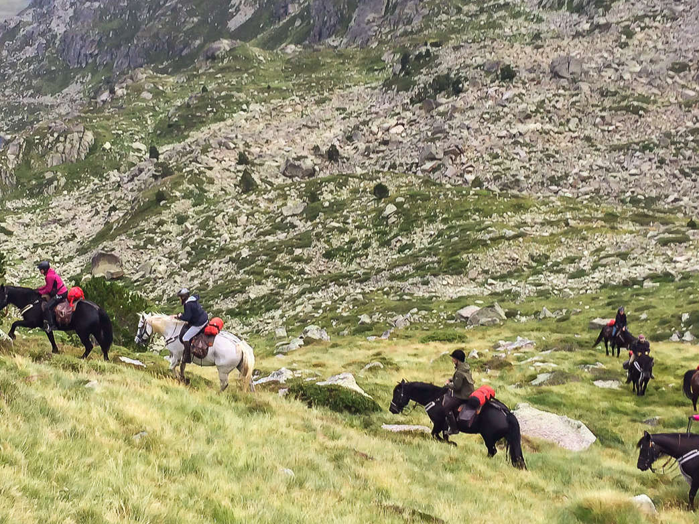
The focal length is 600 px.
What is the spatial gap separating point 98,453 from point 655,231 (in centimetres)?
4412

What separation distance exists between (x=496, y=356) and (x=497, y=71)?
6014 centimetres

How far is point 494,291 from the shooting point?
4048 centimetres

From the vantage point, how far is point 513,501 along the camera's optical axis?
1368 cm

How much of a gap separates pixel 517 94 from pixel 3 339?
66.1m

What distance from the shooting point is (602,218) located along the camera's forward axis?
4821cm

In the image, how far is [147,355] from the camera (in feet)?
91.3

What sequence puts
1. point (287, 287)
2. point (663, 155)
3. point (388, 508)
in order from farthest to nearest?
point (663, 155) → point (287, 287) → point (388, 508)

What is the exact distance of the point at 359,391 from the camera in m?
21.8

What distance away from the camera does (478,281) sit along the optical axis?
4207 centimetres

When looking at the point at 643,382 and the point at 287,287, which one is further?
the point at 287,287

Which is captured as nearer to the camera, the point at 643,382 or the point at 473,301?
the point at 643,382

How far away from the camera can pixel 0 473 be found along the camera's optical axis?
732 cm

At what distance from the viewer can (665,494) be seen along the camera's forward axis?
634 inches

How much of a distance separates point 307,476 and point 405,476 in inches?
111

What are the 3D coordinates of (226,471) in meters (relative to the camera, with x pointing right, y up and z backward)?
(-2.15, -3.58, -10.43)

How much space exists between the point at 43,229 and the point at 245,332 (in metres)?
45.8

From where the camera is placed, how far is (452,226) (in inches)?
1941

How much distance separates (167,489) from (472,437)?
12915 millimetres

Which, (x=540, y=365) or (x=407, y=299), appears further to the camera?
(x=407, y=299)

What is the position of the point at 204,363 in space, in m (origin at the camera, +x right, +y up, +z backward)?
(-4.40, -3.04, -17.86)

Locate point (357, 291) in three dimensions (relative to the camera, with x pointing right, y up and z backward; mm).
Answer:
(395, -2011, -43868)

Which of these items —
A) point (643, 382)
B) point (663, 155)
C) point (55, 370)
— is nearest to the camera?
point (55, 370)
